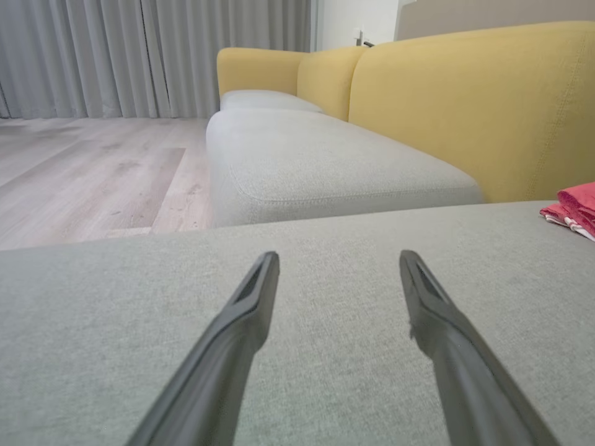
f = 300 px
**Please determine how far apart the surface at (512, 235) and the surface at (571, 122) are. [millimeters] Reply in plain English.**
Taking depth into account, the surface at (512, 235) and the surface at (571, 122) are 423 mm apart.

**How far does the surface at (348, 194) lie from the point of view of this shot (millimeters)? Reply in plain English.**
The camera is separated from the surface at (348, 194) by 538 mm.

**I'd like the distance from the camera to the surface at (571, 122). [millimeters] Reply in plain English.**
The surface at (571, 122) sits 516 mm from the camera.

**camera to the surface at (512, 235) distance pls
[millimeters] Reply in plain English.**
The surface at (512, 235) sits 298 mm from the camera.

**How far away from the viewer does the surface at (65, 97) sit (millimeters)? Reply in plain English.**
Seen from the camera, the surface at (65, 97) lies at a depth of 3093 mm.

